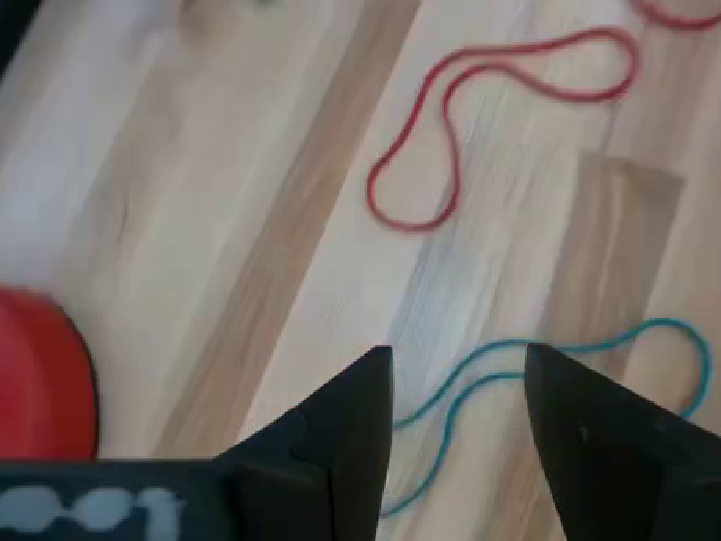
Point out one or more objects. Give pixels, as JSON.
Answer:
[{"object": "red band", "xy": [510, 71]}, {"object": "teal band", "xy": [586, 348]}]

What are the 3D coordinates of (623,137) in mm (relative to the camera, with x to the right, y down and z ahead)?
(104, -53, 191)

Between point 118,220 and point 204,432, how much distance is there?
114 millimetres

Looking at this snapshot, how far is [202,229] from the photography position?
0.800ft

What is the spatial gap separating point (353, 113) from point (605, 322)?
5.54 inches

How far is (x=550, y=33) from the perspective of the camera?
0.211m

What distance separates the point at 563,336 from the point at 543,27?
0.134 metres

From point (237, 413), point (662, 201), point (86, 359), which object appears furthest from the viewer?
point (86, 359)

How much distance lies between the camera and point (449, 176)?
0.692ft

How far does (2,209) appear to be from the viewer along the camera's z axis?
28.7 cm

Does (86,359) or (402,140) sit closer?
(402,140)

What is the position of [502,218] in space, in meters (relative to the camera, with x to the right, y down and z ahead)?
(0.057, -0.021, 0.199)

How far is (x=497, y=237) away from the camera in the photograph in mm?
198

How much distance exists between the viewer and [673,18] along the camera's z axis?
195mm

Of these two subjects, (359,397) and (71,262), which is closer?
(359,397)

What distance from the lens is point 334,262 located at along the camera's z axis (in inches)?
8.60

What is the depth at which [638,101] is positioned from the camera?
0.192 meters

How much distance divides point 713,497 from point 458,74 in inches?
8.10
